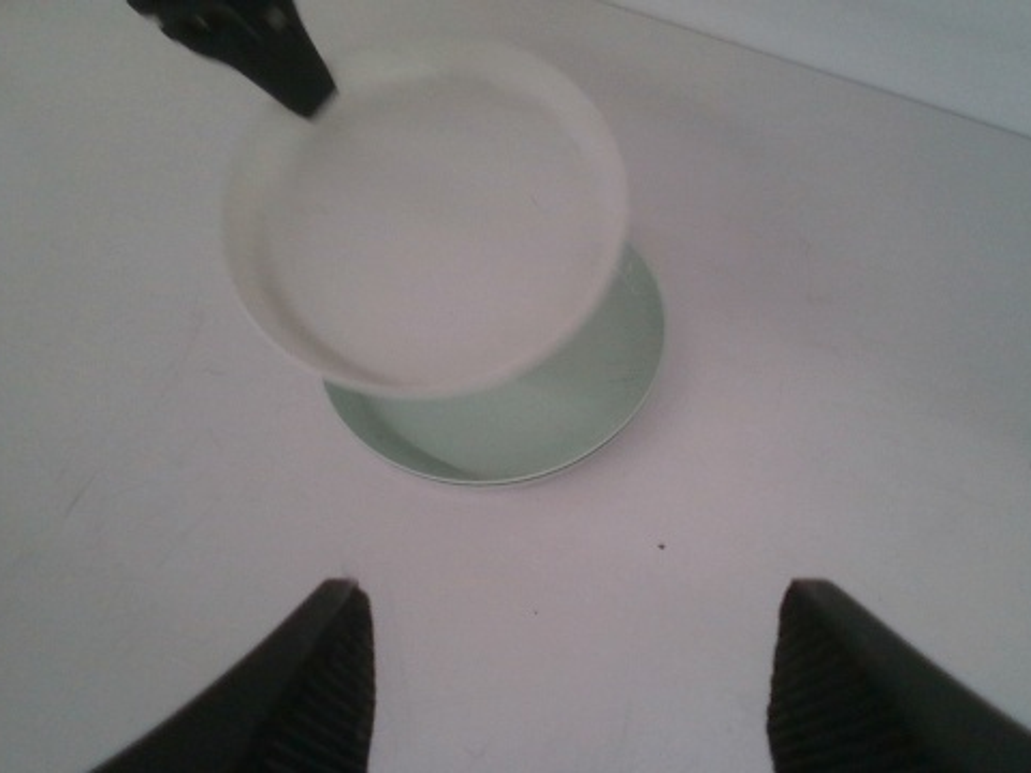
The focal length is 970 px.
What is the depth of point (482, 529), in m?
0.478
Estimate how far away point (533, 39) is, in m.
0.637
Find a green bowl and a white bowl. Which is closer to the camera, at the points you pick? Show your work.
Green bowl: pixel (574, 409), depth ≈ 50.4 cm
White bowl: pixel (437, 237), depth ≈ 44.9 cm
Compare the depths: 44.9 < 50.4
Closer to the camera: white bowl
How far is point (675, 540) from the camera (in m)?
0.467
